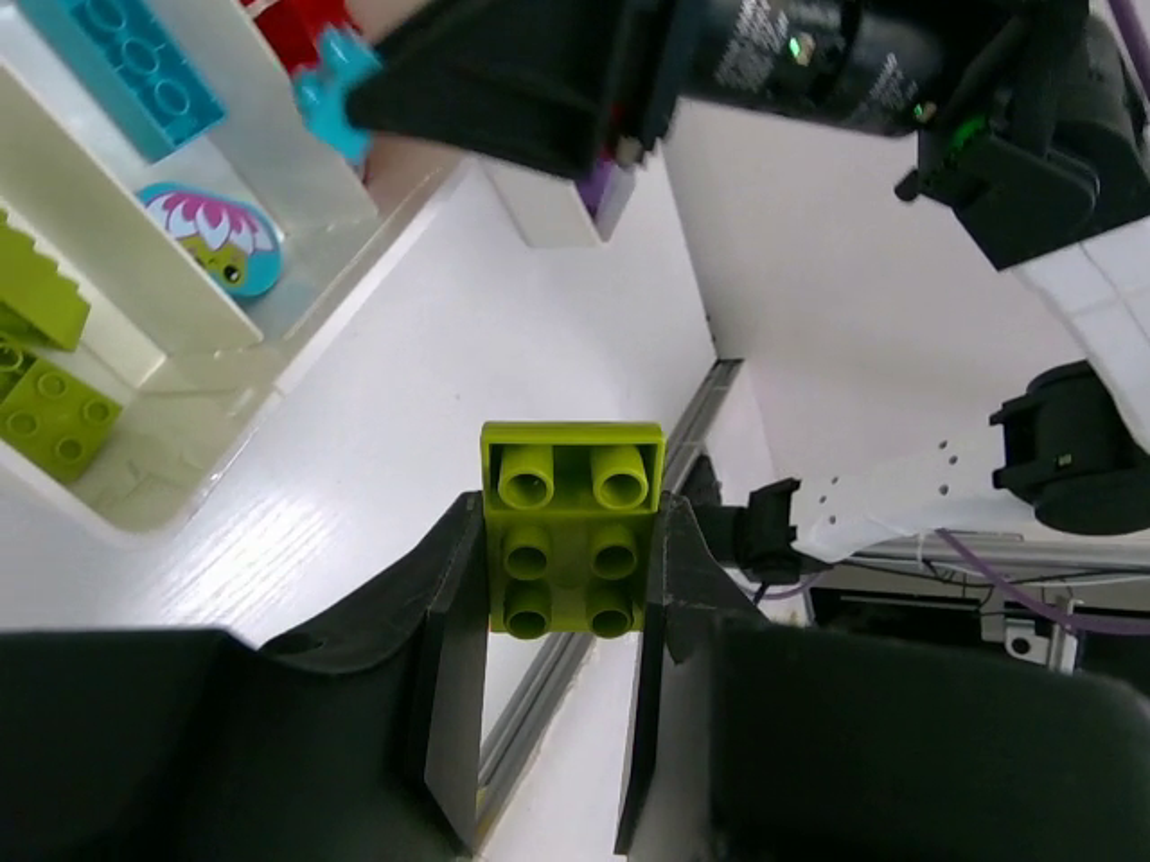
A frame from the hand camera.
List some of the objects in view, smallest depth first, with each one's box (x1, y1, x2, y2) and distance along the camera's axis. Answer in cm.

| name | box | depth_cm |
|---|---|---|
| blue toy brick | [18, 0, 226, 162] | 25.9 |
| white divided tray | [0, 0, 458, 541] | 26.9 |
| turquoise toy piece | [138, 183, 284, 300] | 28.2 |

